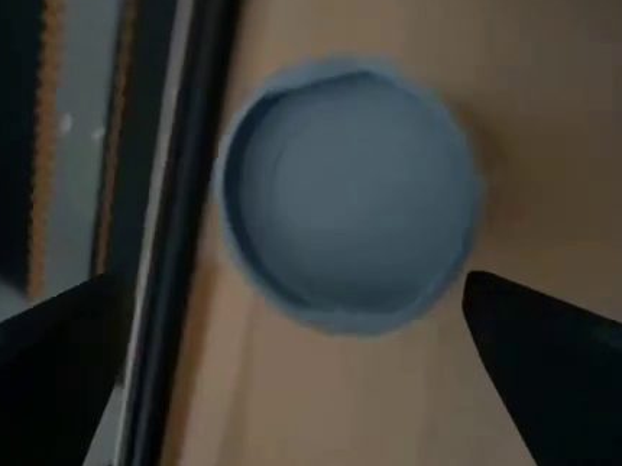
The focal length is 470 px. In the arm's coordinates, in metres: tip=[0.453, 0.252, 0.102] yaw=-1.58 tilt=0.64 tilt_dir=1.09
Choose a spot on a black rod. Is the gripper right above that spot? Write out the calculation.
Black rod: pixel (185, 196)
Going straight down, the gripper lands at: (401, 257)
Gap right in the image ~ -0.125 m
Gap up in the image ~ 0.019 m
Image right, in the arm's axes = (cos(yaw), sin(yaw)) = (cos(-1.58), sin(-1.58)) = (-0.009, -1.000)
Image up, in the arm's axes = (-sin(yaw), cos(yaw)) = (1.000, -0.009)
Move = gap right * image right + gap up * image up = -0.125 * (-0.009, -1.000) + 0.019 * (1.000, -0.009) = (0.020, 0.125) m
Target = tip + move = (0.453, 0.252) + (0.020, 0.125) = (0.473, 0.377) m
Length of the move = sqrt(0.020**2 + 0.125**2) = 0.127 m
Lined up (within 0.02 m)? 0.127 >= 0.02, so no
